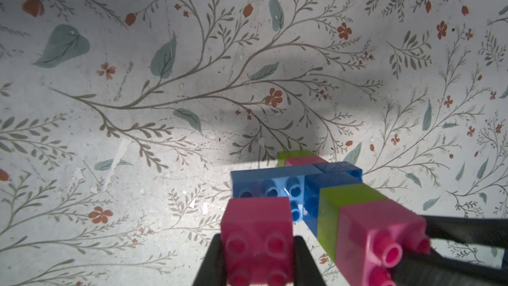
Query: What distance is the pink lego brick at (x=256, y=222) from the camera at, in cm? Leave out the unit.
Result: 8.4
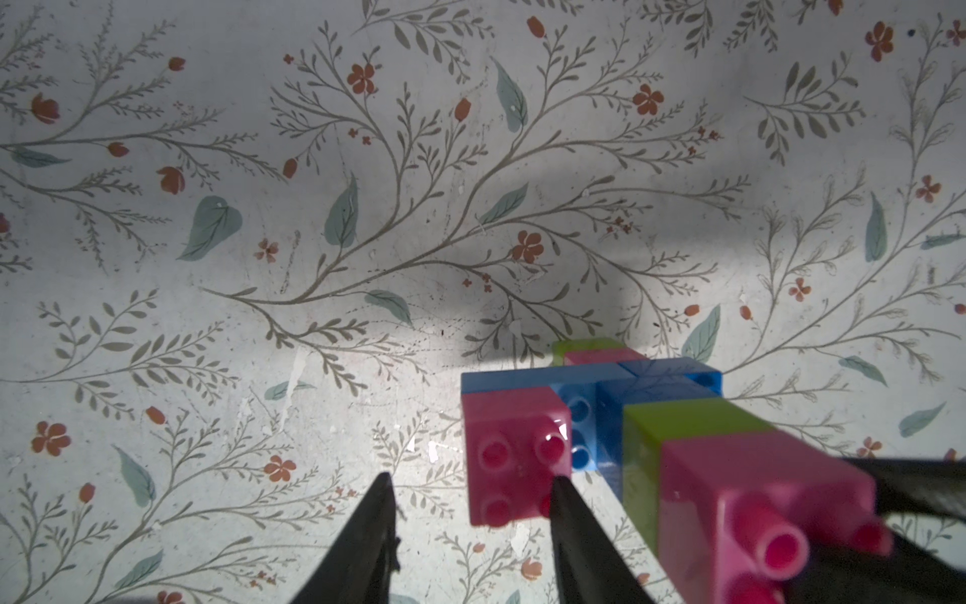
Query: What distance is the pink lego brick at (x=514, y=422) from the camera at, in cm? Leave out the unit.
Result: 9.6
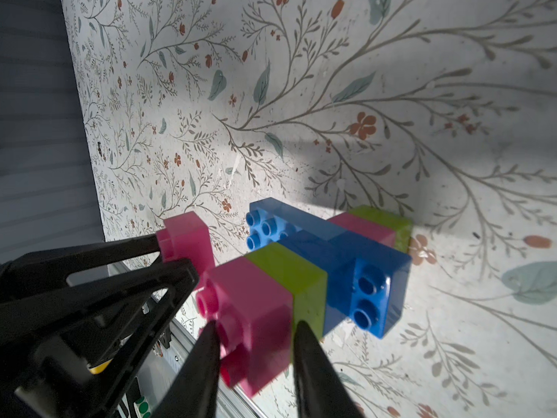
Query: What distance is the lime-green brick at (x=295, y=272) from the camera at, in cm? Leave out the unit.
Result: 10.1
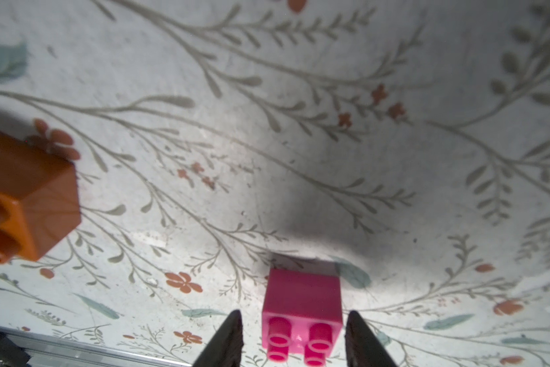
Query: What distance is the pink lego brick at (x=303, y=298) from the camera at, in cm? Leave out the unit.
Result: 9.0
